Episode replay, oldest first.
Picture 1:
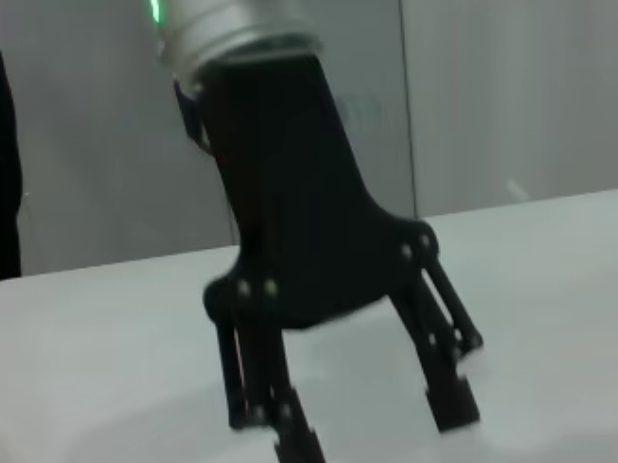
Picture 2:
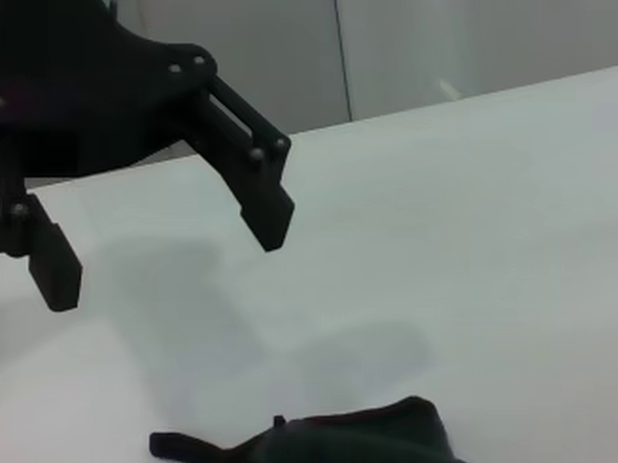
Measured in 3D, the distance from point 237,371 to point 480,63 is 1.130 metres.
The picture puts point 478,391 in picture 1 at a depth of 0.570 metres.
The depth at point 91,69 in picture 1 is 1.883 metres.
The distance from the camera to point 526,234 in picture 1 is 0.735 metres.
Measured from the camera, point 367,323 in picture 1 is 0.646 metres away.
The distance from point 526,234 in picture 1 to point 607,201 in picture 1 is 0.076 metres.
